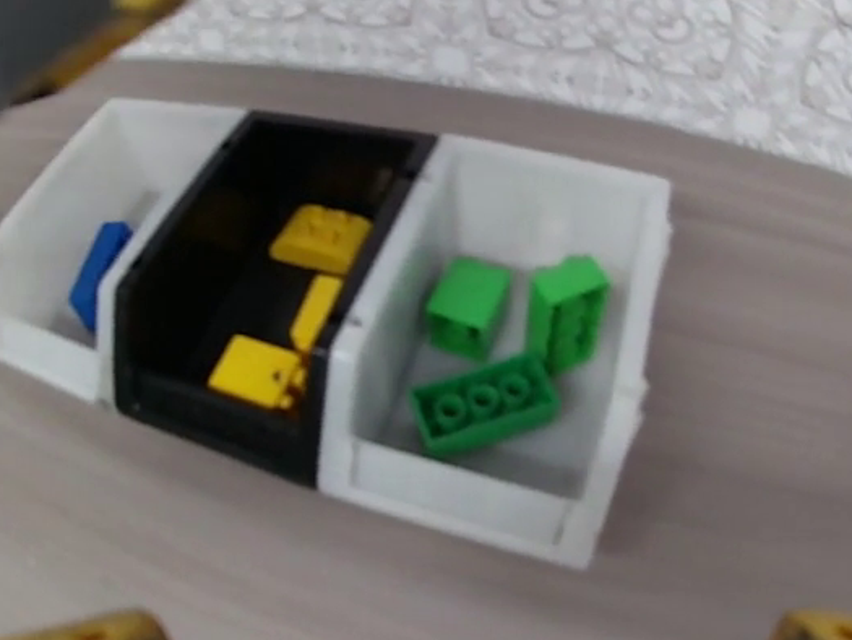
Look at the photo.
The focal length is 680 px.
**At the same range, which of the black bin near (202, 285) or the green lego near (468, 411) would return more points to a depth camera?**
the black bin

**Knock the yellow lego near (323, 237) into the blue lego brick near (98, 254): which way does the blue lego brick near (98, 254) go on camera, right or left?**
left

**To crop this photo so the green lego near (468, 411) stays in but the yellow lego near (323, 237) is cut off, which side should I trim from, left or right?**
left

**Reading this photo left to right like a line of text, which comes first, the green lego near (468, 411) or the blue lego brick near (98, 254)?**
the blue lego brick

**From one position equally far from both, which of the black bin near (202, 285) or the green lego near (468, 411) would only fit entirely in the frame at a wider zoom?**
the black bin

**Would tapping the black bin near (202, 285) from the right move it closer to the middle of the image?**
no

